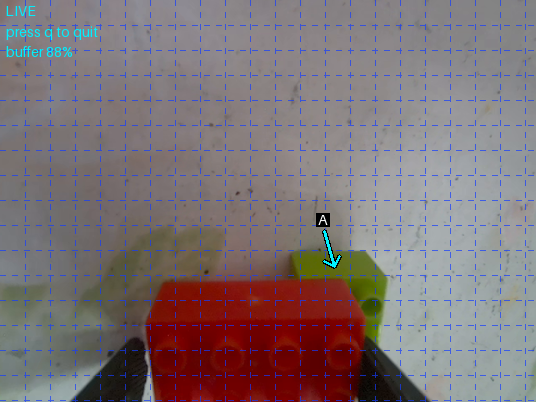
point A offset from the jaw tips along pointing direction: 2.5 cm.
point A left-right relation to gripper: Right.
